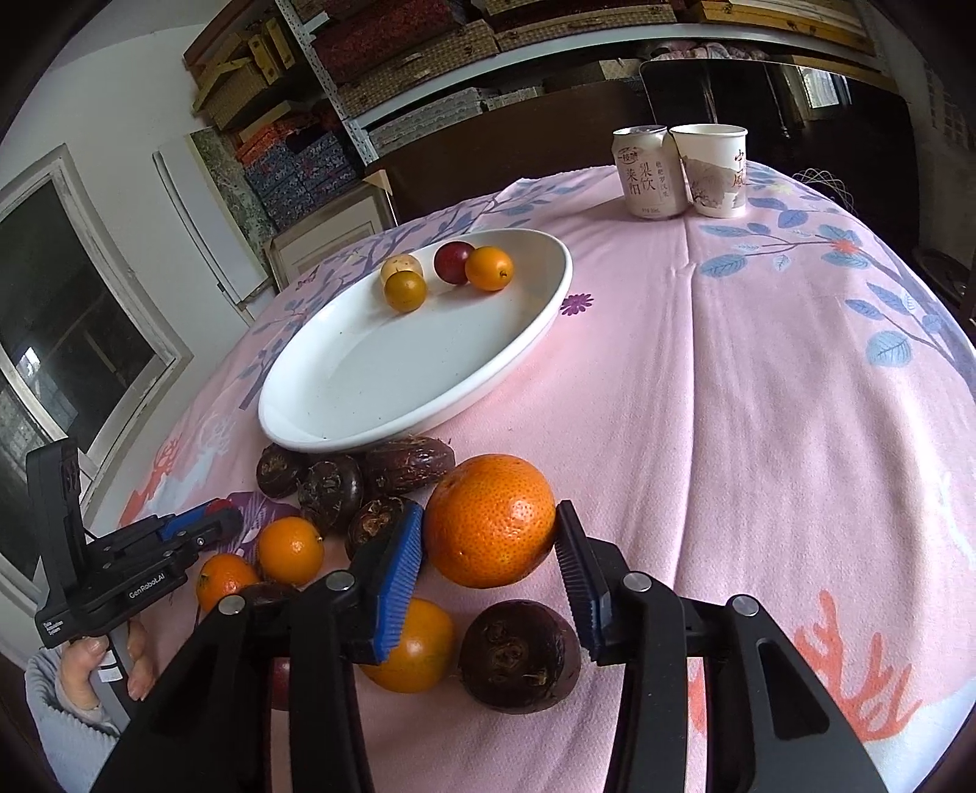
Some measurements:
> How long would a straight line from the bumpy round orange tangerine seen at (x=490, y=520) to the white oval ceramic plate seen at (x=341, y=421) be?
17.1 centimetres
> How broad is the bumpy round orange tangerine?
4.0 centimetres
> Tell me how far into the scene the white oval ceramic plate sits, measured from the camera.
24.0 centimetres
